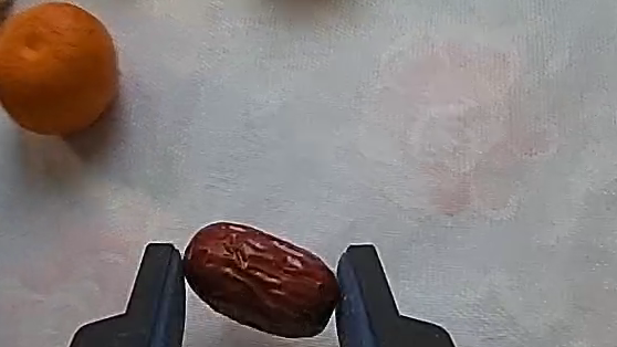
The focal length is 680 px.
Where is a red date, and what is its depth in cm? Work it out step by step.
Location: (265, 293)
Edge pixels: (241, 324), (277, 236)
Apparent span = sqrt((277 - 241)^2 + (324 - 236)^2) = 95 px
True span: about 1.7 cm
Depth = focal length * true span / apparent span = 680 * 1.7 / 95 = 12.2 cm
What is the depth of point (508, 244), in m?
0.135
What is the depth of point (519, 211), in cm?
13.7
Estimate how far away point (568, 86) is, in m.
0.148
